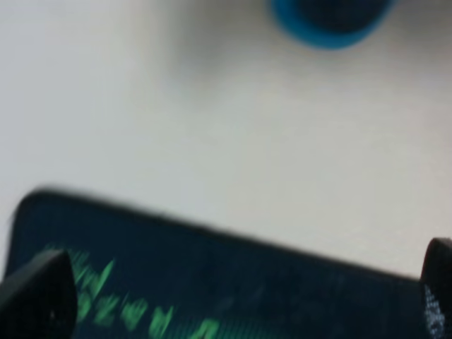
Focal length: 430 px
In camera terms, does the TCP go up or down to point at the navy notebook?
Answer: Down.
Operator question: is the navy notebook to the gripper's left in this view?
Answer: Yep.
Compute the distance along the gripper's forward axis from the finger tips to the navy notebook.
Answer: 92 millimeters.
